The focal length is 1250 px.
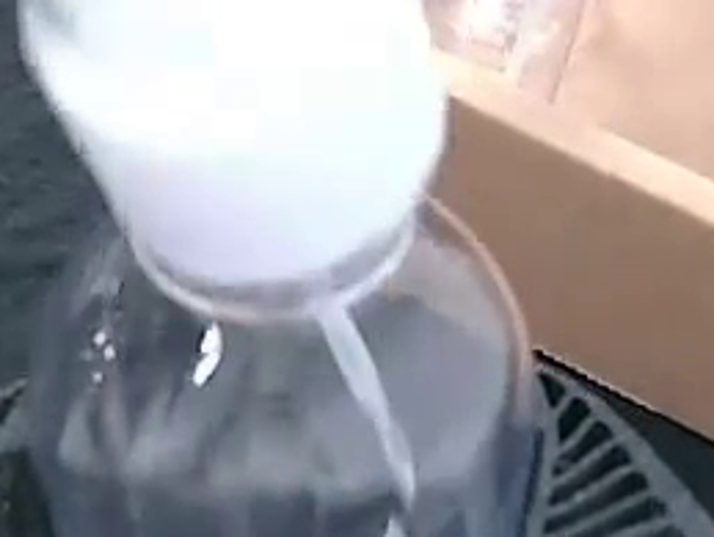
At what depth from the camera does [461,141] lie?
206 millimetres

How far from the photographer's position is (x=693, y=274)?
198 mm

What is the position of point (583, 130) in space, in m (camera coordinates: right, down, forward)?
(0.035, -0.021, 0.197)

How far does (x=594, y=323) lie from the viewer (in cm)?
22.0

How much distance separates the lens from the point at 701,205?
0.19 meters

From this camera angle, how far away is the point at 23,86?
25.2 centimetres

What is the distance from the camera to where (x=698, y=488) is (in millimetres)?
212

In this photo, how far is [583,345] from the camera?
22.6 centimetres

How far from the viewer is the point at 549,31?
0.22 m

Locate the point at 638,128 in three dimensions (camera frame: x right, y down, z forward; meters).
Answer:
(0.055, -0.028, 0.254)

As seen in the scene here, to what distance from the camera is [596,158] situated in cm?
19.5
